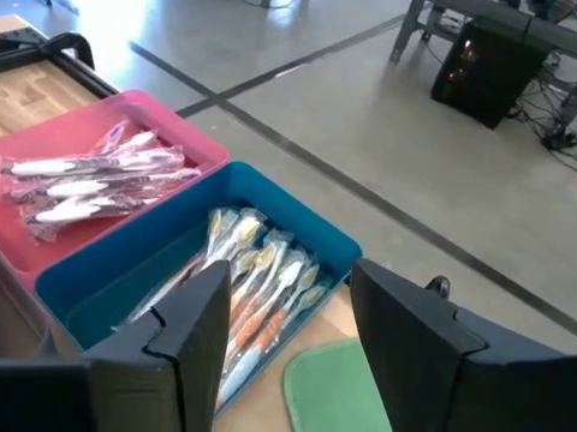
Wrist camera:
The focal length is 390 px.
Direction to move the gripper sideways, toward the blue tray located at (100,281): left.
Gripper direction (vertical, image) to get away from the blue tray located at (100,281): up.
